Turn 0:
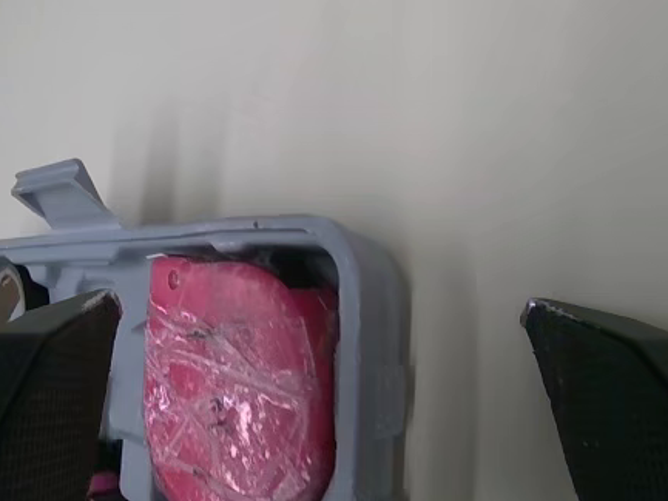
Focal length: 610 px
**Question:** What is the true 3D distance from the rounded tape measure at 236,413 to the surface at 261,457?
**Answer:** around 0.01 m

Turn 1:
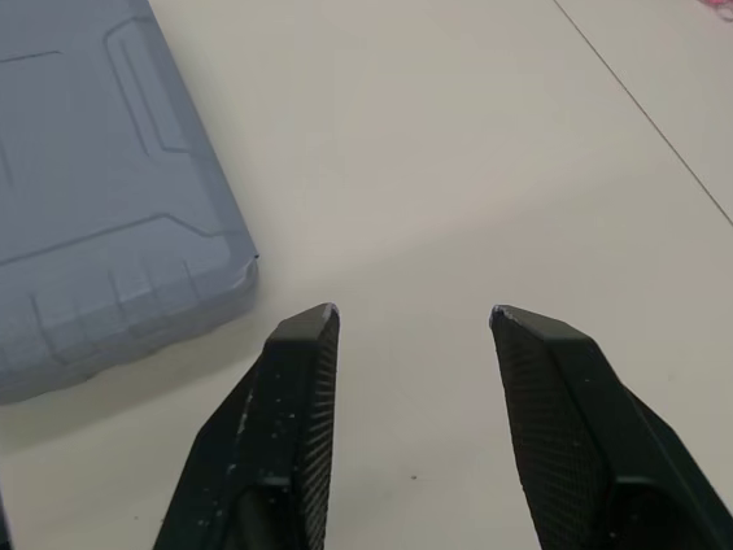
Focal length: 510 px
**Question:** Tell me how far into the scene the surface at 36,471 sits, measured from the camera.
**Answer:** around 0.19 m

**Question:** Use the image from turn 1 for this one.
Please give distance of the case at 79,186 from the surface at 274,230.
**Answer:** around 0.08 m

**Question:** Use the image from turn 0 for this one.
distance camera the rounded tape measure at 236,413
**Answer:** around 0.11 m

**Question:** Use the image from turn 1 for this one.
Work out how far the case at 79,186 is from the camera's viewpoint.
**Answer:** around 0.20 m

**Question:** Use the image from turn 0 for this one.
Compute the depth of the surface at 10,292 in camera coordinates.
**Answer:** around 0.20 m

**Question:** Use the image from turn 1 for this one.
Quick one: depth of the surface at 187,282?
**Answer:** around 0.19 m

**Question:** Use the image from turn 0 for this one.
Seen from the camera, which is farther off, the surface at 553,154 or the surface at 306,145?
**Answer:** the surface at 306,145

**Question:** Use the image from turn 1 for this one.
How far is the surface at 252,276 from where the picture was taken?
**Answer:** around 0.20 m

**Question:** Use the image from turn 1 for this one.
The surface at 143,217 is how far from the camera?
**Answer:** around 0.20 m

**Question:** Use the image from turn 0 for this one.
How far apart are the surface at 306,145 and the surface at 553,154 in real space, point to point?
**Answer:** around 0.06 m

